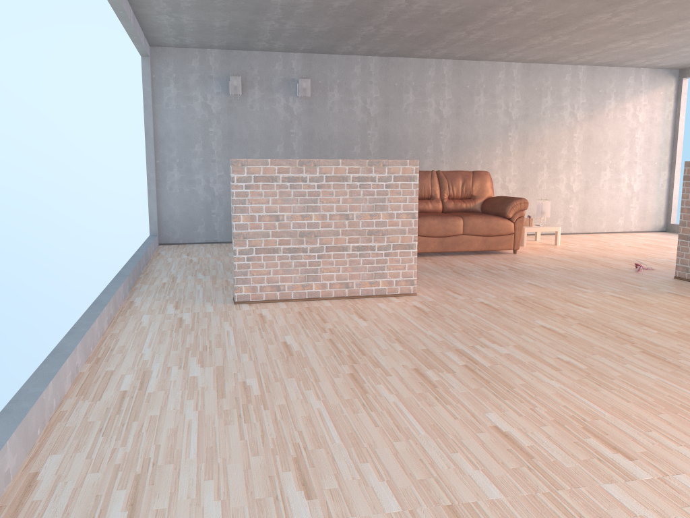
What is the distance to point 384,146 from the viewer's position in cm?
822

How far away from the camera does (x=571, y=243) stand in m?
8.01

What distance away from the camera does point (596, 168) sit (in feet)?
29.5

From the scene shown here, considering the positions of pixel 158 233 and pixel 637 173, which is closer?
pixel 158 233

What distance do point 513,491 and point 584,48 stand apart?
6.96 metres

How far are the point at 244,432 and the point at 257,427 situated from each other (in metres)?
0.06

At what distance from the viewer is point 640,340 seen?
3.49 m

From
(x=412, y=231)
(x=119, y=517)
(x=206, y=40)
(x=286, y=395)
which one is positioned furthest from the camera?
(x=206, y=40)

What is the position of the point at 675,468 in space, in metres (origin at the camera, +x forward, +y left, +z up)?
(2.01, -1.11, -0.70)

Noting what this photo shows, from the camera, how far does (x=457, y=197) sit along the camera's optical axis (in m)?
7.48

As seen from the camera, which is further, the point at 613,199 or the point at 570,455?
the point at 613,199

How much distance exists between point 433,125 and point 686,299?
4.55m

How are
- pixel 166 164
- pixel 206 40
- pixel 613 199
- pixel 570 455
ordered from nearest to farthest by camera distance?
pixel 570 455
pixel 206 40
pixel 166 164
pixel 613 199

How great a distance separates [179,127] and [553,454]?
6.62m

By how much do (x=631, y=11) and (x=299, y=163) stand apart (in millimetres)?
3720

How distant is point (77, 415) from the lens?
7.97 feet

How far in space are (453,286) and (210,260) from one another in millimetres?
2801

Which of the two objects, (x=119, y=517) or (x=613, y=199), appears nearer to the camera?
(x=119, y=517)

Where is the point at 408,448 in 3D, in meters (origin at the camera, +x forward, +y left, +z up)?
(2.15, -0.23, -0.68)

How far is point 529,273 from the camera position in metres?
5.71

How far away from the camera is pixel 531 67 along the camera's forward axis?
853cm

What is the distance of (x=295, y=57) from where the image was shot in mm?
7787

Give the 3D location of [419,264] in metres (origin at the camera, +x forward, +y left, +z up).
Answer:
(6.26, -0.78, -0.05)
